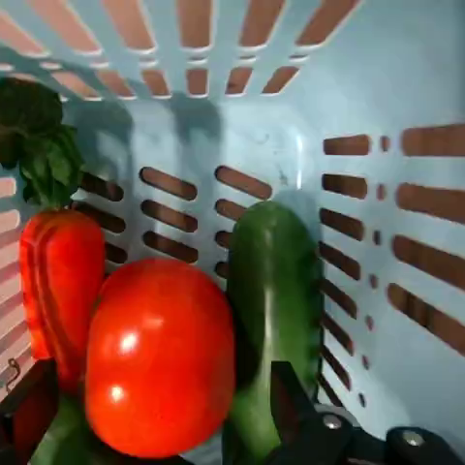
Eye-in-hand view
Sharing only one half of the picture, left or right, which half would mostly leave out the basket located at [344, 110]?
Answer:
left
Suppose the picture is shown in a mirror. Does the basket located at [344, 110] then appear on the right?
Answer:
no
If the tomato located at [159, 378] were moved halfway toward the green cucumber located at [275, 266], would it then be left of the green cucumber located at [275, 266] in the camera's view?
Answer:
yes
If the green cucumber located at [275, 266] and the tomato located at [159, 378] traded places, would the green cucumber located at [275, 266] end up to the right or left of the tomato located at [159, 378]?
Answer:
left
